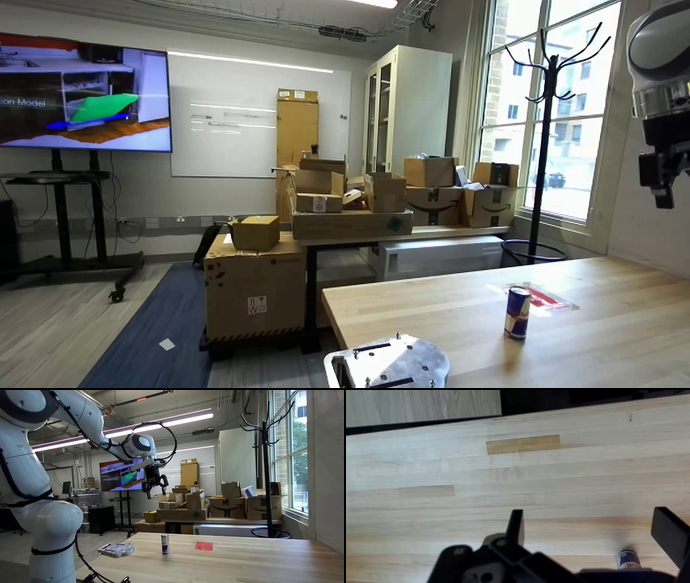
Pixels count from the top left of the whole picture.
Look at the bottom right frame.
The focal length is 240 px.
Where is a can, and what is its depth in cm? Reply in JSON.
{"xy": [627, 559], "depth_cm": 54.2}
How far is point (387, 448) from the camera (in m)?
0.679
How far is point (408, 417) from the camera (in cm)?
69.3
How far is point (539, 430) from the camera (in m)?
0.575
